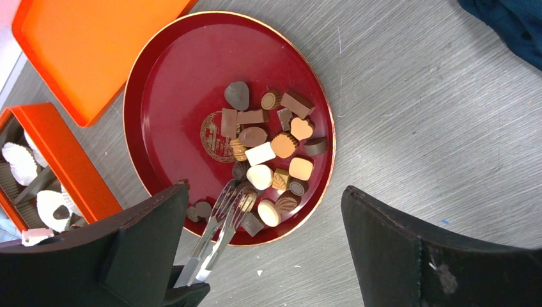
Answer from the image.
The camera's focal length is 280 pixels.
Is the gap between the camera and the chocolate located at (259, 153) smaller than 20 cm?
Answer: No.
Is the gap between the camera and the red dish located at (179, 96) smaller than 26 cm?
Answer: No.
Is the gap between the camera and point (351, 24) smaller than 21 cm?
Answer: No.
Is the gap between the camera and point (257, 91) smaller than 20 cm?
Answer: No.
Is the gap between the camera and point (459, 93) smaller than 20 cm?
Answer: No.
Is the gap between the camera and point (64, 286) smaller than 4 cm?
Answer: No.
